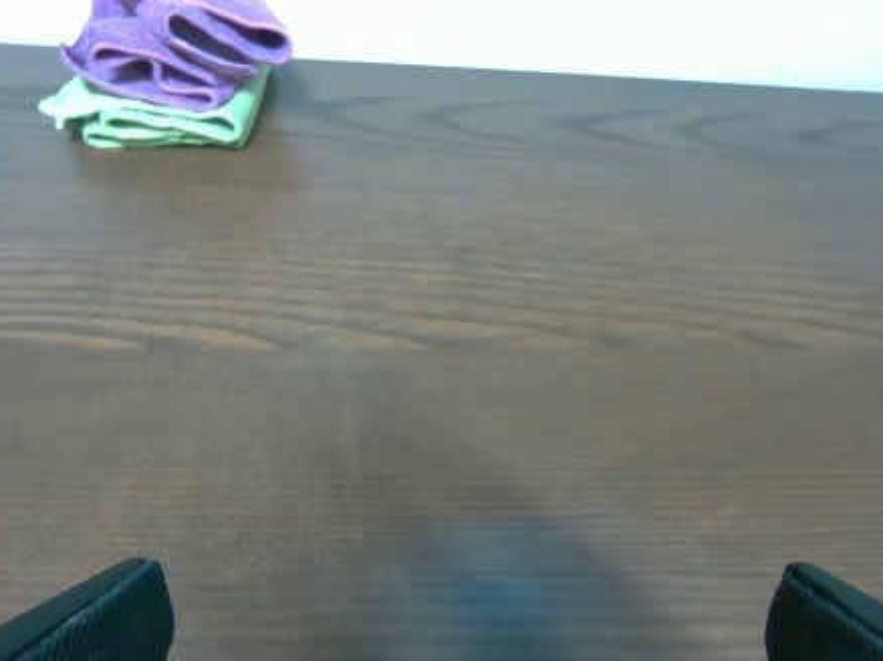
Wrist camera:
(1) how far should the hand go to the side and up or down to be in front of the green cloth at (117,121)
Solution: Left by 22.2 centimeters, up by 2.8 centimeters
(2) How far past the fingertips, in the pointing direction, is the green cloth at (117,121)?
Solution: About 37.0 centimeters
